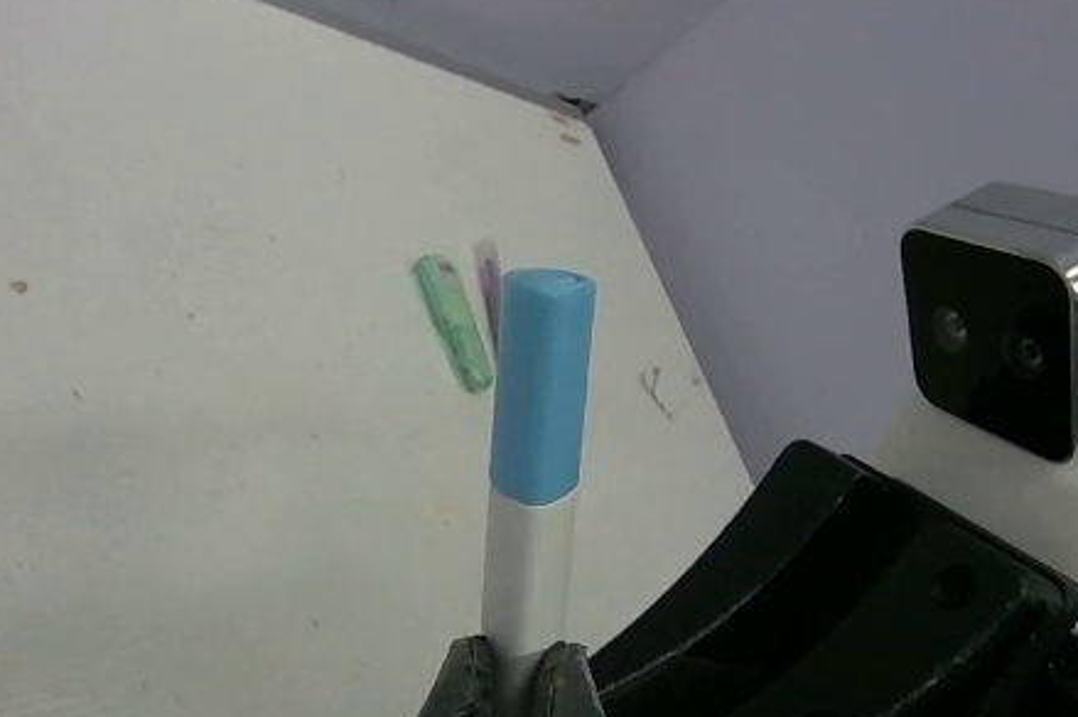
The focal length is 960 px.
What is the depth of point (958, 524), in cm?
18.0
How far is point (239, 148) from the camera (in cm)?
49.0
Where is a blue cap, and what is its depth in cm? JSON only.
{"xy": [546, 303], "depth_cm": 11.9}
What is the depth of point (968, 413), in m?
0.190
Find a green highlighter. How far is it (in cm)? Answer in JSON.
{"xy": [443, 290], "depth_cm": 55.9}
